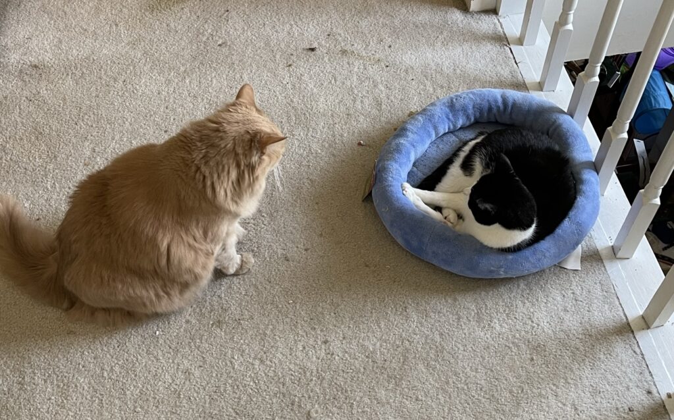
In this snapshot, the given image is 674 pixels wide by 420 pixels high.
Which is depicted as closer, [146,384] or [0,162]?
[146,384]

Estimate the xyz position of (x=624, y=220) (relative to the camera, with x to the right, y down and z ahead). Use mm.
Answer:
(773, 27, 1565)

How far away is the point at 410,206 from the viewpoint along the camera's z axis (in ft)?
4.92

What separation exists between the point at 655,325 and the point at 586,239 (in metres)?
0.27

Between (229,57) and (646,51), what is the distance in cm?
127

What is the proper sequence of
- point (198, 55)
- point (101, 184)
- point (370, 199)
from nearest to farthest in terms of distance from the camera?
point (101, 184)
point (370, 199)
point (198, 55)

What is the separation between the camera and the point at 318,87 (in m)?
1.90

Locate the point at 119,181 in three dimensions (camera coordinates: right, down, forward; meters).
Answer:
(-0.46, -0.06, 1.24)

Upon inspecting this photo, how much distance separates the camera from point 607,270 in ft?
4.95

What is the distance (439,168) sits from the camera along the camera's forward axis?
165 centimetres

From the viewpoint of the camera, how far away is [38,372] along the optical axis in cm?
139

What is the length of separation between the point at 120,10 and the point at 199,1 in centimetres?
29

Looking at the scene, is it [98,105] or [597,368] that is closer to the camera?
[597,368]

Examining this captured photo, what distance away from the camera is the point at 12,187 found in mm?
1675

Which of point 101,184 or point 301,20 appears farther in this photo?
point 301,20

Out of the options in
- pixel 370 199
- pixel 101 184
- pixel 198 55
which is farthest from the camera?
pixel 198 55

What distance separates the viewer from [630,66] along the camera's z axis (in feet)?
7.18

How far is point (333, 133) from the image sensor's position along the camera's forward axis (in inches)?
70.7

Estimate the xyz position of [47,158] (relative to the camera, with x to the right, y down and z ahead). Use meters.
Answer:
(-0.87, -0.15, 1.74)

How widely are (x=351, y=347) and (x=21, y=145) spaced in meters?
1.18

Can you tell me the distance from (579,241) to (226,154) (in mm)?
885

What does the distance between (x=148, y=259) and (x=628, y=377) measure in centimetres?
112

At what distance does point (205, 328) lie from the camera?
1.45m
